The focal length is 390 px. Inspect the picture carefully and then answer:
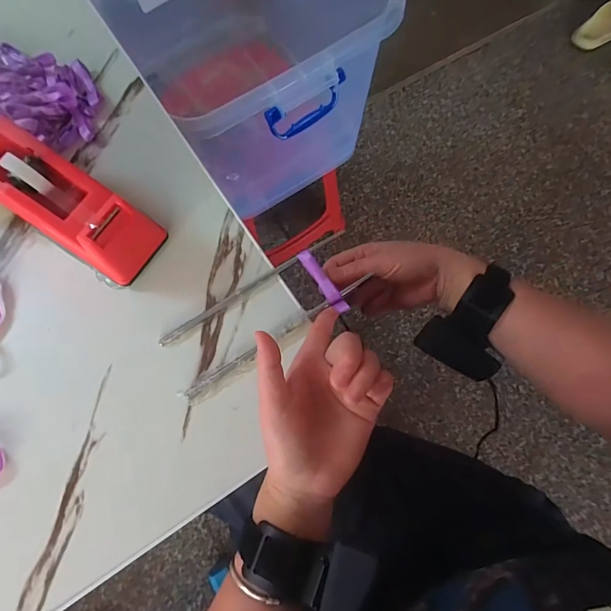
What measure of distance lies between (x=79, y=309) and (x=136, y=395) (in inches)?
3.67

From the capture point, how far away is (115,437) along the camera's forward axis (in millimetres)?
310

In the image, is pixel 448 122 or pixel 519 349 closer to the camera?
pixel 519 349

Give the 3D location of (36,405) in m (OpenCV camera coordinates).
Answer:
(-0.220, 0.082, 0.322)

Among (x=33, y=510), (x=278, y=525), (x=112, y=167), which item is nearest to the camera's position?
(x=278, y=525)

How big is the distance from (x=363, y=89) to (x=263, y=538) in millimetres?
590

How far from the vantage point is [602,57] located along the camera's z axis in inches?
45.86

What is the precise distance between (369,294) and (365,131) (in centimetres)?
98.5

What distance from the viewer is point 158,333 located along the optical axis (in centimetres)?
33.1

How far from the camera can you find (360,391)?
26.5 cm

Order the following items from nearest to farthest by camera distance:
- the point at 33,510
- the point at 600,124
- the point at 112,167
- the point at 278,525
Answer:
the point at 278,525 → the point at 33,510 → the point at 112,167 → the point at 600,124

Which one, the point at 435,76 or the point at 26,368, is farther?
the point at 435,76

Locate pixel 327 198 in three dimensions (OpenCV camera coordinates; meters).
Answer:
(0.053, -0.256, 0.941)

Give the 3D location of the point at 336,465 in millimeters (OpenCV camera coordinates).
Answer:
(22, 112, 274)

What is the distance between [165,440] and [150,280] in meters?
0.137

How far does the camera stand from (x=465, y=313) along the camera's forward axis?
34.8 centimetres

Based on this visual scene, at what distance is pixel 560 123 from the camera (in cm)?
115.0

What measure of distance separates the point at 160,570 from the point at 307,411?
880mm

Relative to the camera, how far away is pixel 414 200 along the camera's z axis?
1128 mm

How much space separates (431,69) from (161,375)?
131.6cm

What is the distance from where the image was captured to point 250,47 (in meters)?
0.741

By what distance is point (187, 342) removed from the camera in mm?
329
